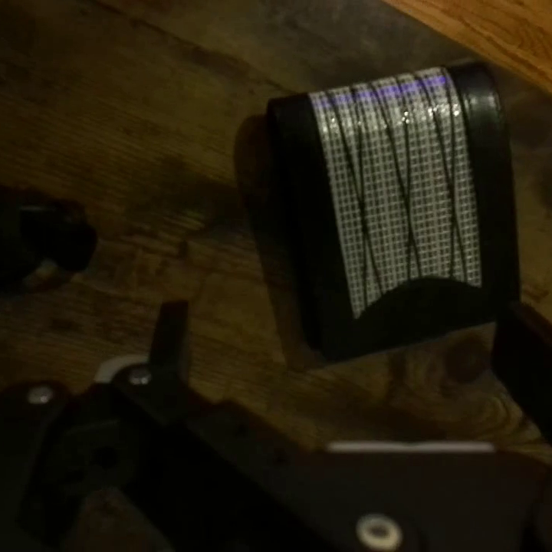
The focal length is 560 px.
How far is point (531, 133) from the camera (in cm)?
26.8
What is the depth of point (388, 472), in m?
0.090
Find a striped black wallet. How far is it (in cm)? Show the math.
Pixel: (392, 144)
Edges: (375, 81), (426, 339)
Size in pixels = sqrt((426 - 375)^2 + (339 - 81)^2) = 263 px
True size: about 11.4 cm
Depth = focal length * true size / size in pixels = 560 * 11.4 / 263 = 24.3 cm
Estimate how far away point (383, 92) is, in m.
0.225
